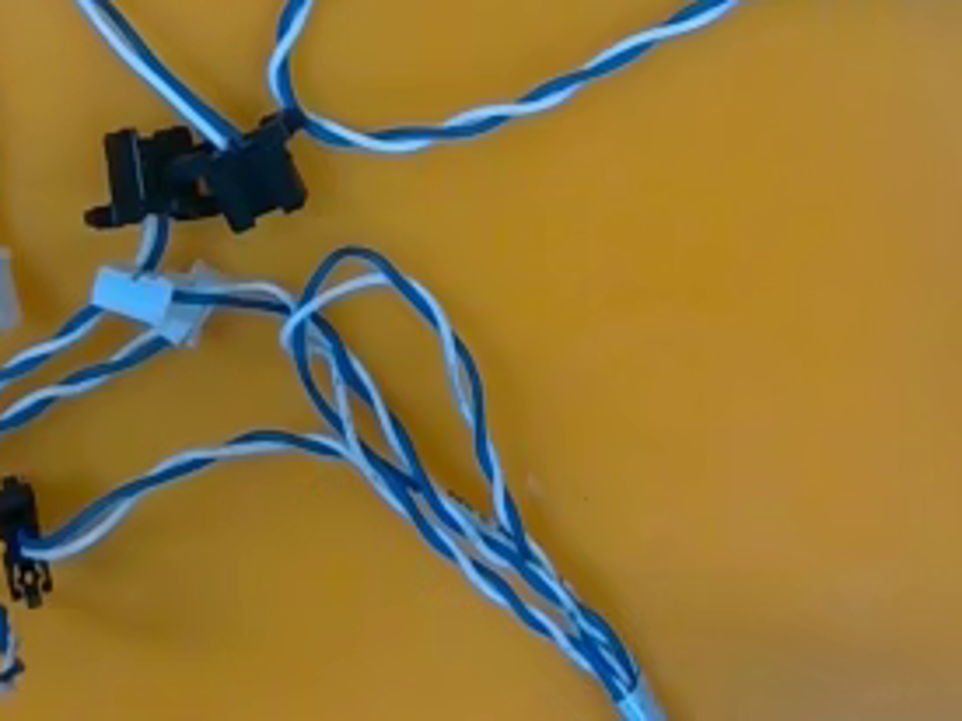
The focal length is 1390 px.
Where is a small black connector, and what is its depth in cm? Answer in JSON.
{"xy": [173, 173], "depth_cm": 14.6}
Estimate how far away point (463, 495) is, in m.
0.164
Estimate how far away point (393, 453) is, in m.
0.162
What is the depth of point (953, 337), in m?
0.164
